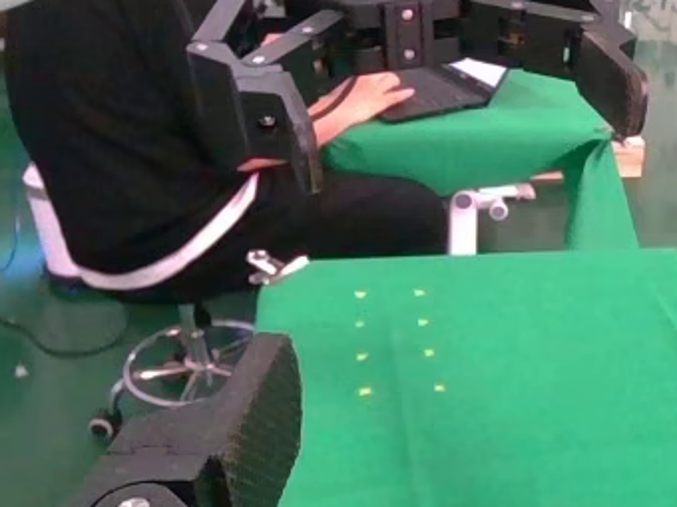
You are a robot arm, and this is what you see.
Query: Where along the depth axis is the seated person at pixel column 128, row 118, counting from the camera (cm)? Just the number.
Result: 132.4
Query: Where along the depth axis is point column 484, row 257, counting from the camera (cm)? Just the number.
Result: 103.8
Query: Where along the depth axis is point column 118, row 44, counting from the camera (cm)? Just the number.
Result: 127.2
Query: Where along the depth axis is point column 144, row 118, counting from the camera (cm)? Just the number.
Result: 132.6
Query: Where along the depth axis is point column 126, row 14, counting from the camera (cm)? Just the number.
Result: 125.6
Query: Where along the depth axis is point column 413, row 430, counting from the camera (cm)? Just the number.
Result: 78.5
